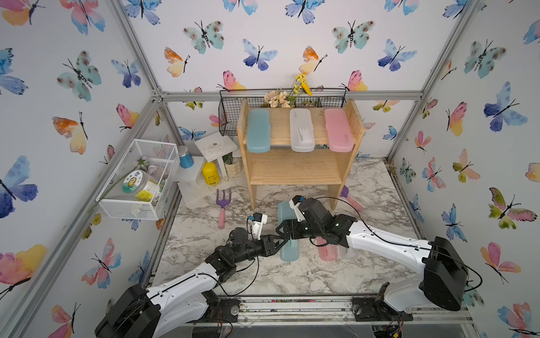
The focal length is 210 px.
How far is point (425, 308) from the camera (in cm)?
76.8
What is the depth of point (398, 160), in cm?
120.9
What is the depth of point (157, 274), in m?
0.838
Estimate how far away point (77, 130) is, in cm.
61.8
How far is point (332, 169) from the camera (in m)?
0.906
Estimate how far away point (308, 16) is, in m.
0.758
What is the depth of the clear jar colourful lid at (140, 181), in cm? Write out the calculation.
Edges: (140, 192), (141, 170)
Physical span: about 6.9 cm
Span in the image = sqrt((141 - 140)^2 + (192 - 170)^2) = 22 px
Distance from the camera = focal length * physical span / span in the image = 210 * 6.9 / 22 = 65.9 cm
